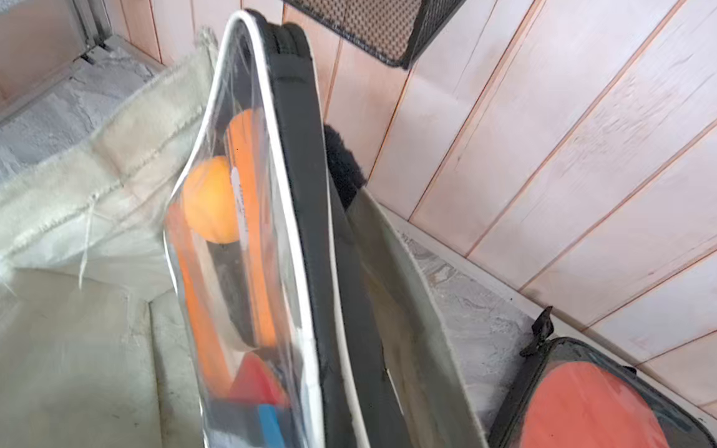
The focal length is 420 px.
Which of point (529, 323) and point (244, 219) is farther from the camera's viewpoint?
point (529, 323)

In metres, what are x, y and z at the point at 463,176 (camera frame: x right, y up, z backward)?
(0.103, 0.043, -0.433)

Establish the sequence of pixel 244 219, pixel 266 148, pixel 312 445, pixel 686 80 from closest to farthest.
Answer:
pixel 312 445 → pixel 266 148 → pixel 244 219 → pixel 686 80

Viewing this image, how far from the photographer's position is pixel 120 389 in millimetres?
309

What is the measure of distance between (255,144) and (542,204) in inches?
14.08

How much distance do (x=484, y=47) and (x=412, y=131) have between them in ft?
0.335

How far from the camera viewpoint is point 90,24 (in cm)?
53.9

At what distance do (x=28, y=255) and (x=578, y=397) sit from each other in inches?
16.72

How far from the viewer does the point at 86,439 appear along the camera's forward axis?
27.9 cm

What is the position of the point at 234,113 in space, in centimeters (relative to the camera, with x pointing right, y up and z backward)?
(-3.8, 3.1, -12.9)

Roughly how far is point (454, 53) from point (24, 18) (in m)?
0.479

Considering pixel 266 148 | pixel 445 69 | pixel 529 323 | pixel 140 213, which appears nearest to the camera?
pixel 266 148

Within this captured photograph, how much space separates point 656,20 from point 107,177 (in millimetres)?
336

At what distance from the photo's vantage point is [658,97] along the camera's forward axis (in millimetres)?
315

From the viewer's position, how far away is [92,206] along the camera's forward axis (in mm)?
195

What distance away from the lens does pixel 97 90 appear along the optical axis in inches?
20.03

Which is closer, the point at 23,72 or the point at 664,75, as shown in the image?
the point at 664,75

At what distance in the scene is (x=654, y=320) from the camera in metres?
0.426

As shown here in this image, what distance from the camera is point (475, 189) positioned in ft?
1.428

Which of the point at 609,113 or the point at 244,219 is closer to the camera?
the point at 244,219

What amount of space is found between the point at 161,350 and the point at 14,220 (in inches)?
7.97

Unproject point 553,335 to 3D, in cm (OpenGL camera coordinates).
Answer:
(20.6, -11.2, -45.3)

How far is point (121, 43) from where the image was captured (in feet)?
1.845
